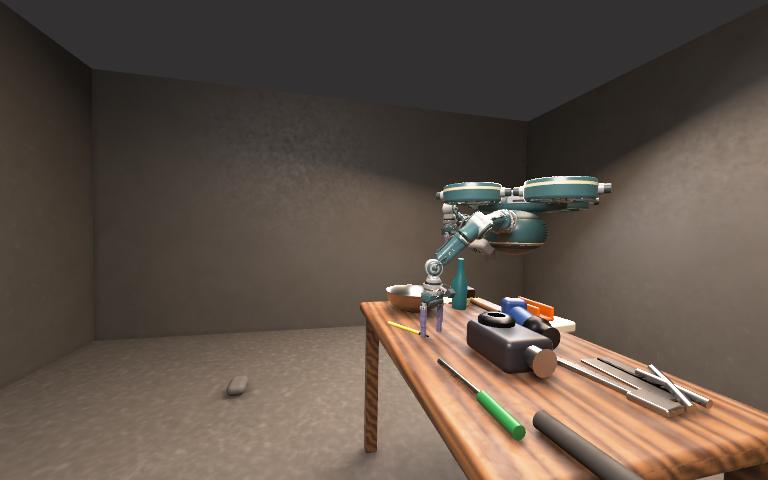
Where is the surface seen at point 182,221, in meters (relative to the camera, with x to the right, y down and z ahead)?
(-2.051, -0.188, 3.104)

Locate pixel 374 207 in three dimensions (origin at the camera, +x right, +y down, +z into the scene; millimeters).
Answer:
(-111, -381, 3572)

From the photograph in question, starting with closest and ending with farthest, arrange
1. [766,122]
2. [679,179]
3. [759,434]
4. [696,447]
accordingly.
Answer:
1. [696,447]
2. [759,434]
3. [766,122]
4. [679,179]

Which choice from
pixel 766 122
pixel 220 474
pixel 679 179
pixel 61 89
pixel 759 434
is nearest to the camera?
pixel 759 434

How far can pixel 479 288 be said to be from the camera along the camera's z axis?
393.5 cm

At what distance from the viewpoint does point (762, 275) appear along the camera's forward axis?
1.928 meters

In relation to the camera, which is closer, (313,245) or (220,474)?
(220,474)

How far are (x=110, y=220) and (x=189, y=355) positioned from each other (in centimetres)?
155.9

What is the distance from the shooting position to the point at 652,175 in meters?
2.554

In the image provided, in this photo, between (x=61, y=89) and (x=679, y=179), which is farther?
(x=61, y=89)

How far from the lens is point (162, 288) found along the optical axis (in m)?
3.081

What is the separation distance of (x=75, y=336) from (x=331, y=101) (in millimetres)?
3314

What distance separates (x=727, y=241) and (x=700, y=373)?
0.975 metres

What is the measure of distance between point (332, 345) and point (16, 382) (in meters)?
2.244

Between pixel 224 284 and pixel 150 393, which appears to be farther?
pixel 224 284

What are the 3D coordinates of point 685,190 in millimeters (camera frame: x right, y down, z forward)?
(2302, -378, 2328)

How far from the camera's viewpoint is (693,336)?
2.270 meters

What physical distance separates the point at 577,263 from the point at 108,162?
4.835 m

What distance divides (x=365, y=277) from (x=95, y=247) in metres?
2.664

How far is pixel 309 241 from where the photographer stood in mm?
3409

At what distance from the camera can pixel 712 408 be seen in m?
0.654

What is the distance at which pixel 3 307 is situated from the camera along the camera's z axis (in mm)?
2074

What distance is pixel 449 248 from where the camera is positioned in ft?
3.469
